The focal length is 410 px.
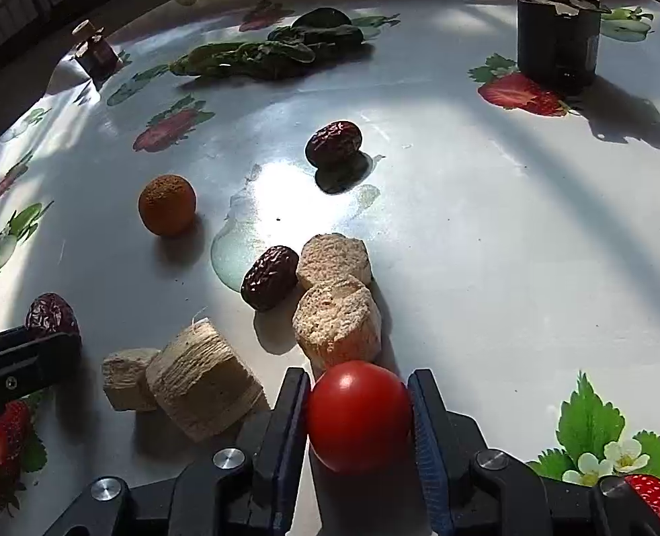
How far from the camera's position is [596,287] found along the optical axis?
0.431ft

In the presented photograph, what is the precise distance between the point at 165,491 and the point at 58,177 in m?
0.350

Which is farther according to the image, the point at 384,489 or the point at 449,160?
the point at 449,160

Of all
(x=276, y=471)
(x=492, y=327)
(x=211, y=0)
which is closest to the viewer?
(x=276, y=471)

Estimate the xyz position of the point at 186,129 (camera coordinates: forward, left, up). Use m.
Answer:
(0.288, 0.110, 0.104)

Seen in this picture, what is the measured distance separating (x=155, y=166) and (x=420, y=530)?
0.866ft

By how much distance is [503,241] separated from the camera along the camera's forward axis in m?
0.156

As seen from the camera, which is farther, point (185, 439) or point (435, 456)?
point (185, 439)

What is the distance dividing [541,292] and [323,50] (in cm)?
25.7

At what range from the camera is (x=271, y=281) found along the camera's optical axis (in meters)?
0.153

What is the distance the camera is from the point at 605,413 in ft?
0.337

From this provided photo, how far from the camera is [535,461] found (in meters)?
0.102

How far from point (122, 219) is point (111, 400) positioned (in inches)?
5.34

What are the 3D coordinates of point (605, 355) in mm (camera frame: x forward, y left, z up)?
(115, -93, -30)

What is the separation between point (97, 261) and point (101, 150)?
0.525 feet

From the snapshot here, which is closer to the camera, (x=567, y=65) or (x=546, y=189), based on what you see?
(x=546, y=189)

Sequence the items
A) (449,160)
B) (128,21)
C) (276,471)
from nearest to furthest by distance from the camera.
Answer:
1. (276,471)
2. (449,160)
3. (128,21)

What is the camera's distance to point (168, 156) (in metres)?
0.267

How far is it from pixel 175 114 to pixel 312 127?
14.8 cm

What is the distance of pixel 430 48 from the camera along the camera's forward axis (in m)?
0.289

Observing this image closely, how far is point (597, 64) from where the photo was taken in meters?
0.234

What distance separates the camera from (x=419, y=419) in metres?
0.097

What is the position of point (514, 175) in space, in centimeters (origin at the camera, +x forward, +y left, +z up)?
(17.8, -8.7, 4.4)
